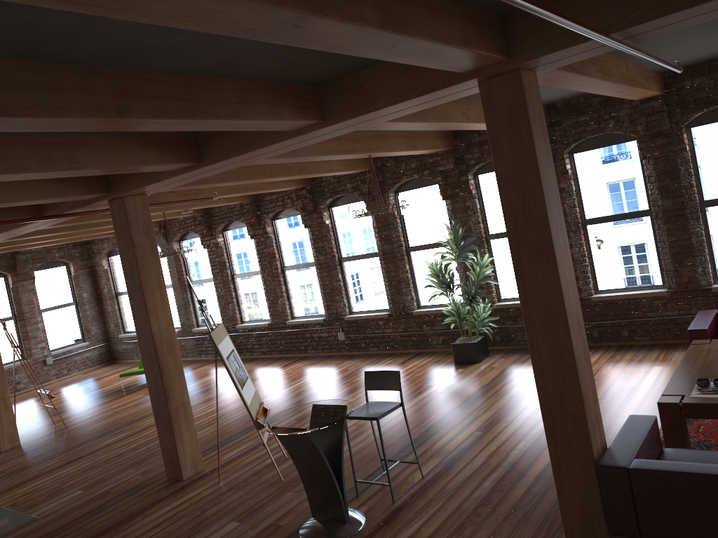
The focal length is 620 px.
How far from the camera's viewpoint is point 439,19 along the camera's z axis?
10.0 feet

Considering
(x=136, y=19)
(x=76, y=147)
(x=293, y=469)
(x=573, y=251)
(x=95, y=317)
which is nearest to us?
(x=136, y=19)

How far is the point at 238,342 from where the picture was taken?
13.0 m

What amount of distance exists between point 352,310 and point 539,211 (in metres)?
7.65

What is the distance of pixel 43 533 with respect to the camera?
5.95 meters

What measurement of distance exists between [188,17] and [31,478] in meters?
7.64

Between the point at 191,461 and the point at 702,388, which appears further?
the point at 191,461

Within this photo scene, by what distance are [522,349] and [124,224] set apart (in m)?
5.85

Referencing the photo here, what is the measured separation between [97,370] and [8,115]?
13.7 m

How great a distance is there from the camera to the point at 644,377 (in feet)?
22.8

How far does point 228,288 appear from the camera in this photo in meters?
13.0

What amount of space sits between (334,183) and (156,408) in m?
5.30

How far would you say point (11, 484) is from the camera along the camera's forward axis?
25.1ft

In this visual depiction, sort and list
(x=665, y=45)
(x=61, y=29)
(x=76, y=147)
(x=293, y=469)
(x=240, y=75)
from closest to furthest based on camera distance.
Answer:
(x=61, y=29)
(x=240, y=75)
(x=76, y=147)
(x=665, y=45)
(x=293, y=469)

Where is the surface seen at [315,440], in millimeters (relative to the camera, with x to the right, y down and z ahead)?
(-329, 1507, 4661)

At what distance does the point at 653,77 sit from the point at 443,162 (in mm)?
3132

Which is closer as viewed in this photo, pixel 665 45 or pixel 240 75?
pixel 240 75

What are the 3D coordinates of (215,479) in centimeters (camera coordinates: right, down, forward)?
(-149, 249, 646)

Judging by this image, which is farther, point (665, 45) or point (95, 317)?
point (95, 317)

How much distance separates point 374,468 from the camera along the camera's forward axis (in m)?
5.91

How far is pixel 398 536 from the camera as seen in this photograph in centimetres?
460

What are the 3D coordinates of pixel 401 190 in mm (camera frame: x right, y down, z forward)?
(703, -832, 10295)

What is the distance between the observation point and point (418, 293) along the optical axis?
1041cm
